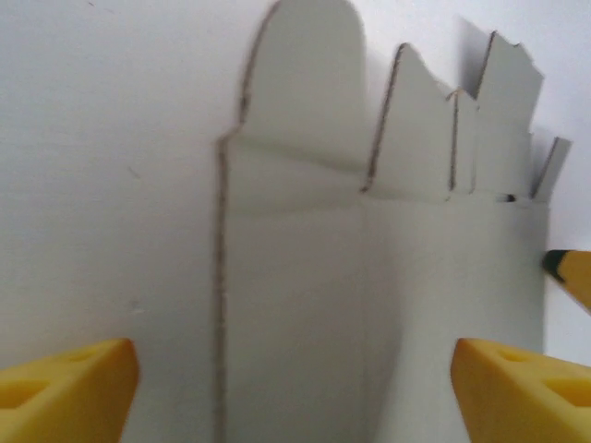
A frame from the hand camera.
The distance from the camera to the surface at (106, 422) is 7.9 centimetres.
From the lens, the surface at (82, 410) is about 7.1 centimetres away.
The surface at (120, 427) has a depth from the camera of 8.6 centimetres.
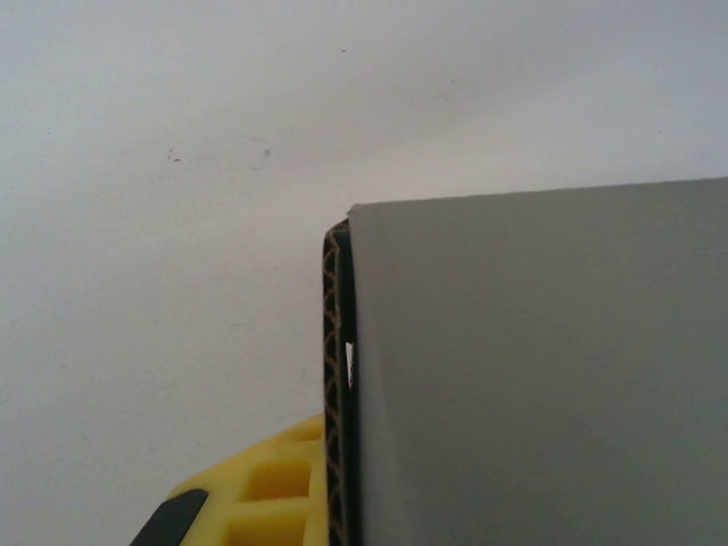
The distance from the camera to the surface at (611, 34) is 30.6 centimetres.
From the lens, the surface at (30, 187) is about 16.4 centimetres away.
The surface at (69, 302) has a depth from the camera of 14.3 centimetres.
